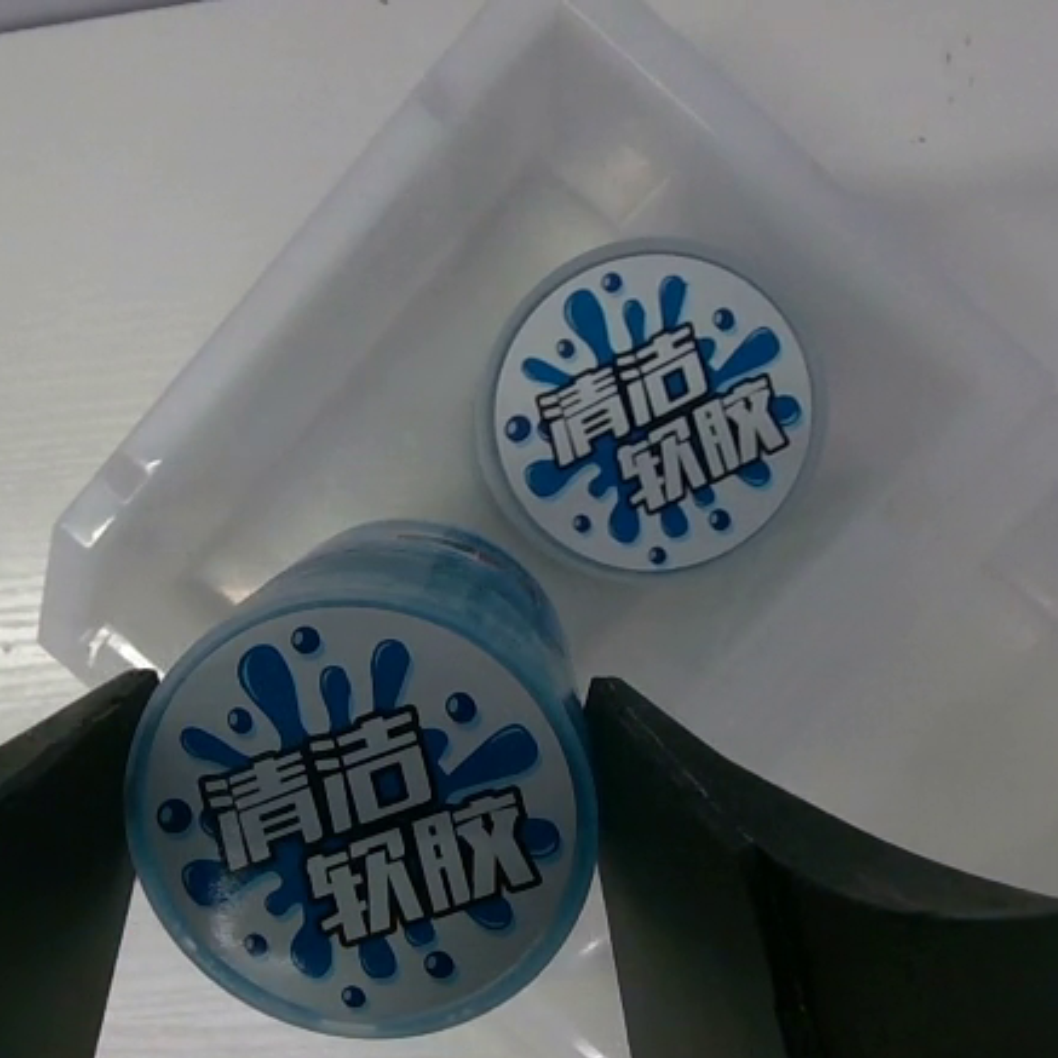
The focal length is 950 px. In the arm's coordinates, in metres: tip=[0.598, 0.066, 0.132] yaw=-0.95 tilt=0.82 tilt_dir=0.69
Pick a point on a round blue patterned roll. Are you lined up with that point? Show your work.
Round blue patterned roll: at (361, 824)
Where the gripper would land if it went straight down: (369, 696)
Error right in the image ~ 0.002 m
Error up in the image ~ -0.011 m
Image right, in the arm's axes = (cos(yaw), sin(yaw)) = (cos(-0.95), sin(-0.95)) = (0.582, -0.813)
Image up, in the arm's axes = (-sin(yaw), cos(yaw)) = (0.813, 0.582)
Move = error right * image right + error up * image up = 0.002 * (0.582, -0.813) + (-0.011) * (0.813, 0.582) = (-0.008, -0.008) m
Target = tip + move = (0.598, 0.066) + (-0.008, -0.008) = (0.590, 0.058) m
Distance to move = sqrt((-0.008)**2 + (-0.008)**2) = 0.011 m
Lined up (within 0.02 m)? 0.011 < 0.02, so yes
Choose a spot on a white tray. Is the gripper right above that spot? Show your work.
White tray: at (340, 267)
Where the gripper would land if it went straight down: (369, 696)
Error right in the image ~ -0.009 m
Error up in the image ~ 0.074 m
Image right, in the arm's axes = (cos(yaw), sin(yaw)) = (cos(-0.95), sin(-0.95)) = (0.582, -0.813)
Image up, in the arm's axes = (-sin(yaw), cos(yaw)) = (0.813, 0.582)
Move = error right * image right + error up * image up = -0.009 * (0.582, -0.813) + 0.074 * (0.813, 0.582) = (0.055, 0.050) m
Target = tip + move = (0.598, 0.066) + (0.055, 0.050) = (0.653, 0.116) m
Distance to move = sqrt(0.055**2 + 0.050**2) = 0.074 m
Lined up (within 0.02 m)? 0.074 >= 0.02, so no
